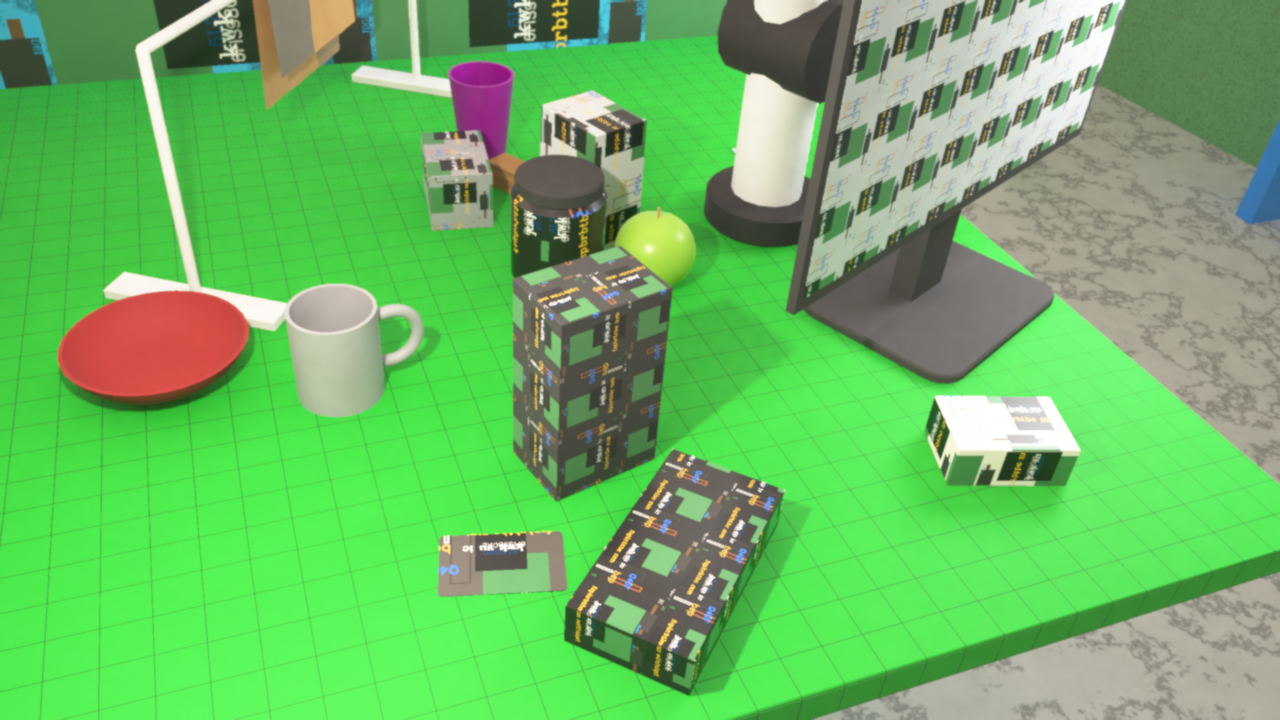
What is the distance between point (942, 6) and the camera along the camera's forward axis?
2.462 feet

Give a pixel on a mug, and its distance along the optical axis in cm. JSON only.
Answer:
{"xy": [345, 356], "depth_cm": 80.2}

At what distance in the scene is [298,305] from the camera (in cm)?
82.5

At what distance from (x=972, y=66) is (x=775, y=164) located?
25.6cm

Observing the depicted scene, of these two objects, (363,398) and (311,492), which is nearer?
(311,492)

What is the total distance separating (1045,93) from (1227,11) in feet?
9.923

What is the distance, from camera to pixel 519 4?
1.414 m

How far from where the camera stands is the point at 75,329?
84.6cm

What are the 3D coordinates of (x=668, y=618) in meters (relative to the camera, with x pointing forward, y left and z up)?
(0.655, -0.018, -0.160)

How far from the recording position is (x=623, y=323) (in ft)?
2.343

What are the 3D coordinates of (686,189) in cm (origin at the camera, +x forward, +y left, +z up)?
(117.1, -5.1, 18.8)

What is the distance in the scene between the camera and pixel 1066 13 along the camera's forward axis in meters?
0.927

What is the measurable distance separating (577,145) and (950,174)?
0.337 metres

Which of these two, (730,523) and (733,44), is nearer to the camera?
(730,523)

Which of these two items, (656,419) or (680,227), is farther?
(680,227)

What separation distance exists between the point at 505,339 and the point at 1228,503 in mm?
600

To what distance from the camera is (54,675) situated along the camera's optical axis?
0.634 m

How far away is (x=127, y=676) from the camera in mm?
637
